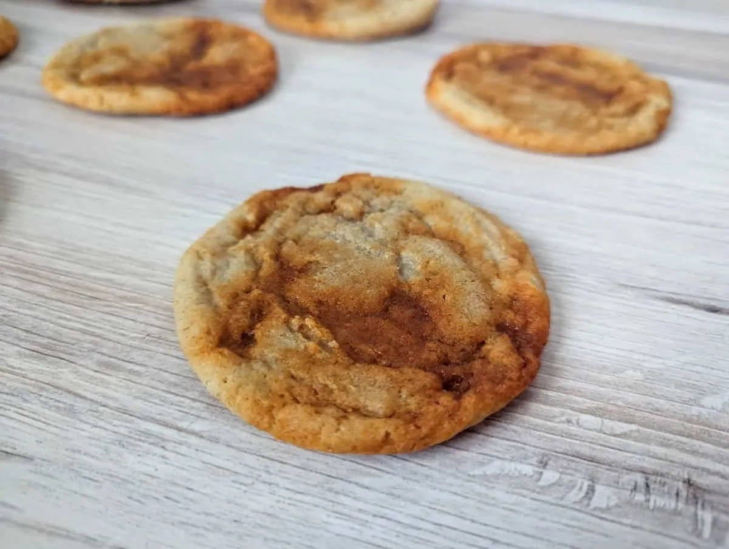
> What's the depth of pixel (587,370) in this frame in centimetres? Round it. Number only.
26
> Length of the straight line joining pixel (561,443) and the cookie at (361,314) in centimetres? Round it. Number only.
5
> Which lies at a shorter distance from the camera: pixel (523,58) or the cookie at (361,314)?
cookie at (361,314)
> How much distance lies between pixel (587,370) and pixel (523,58), point to point in centimetres? Round it. Number only.
13
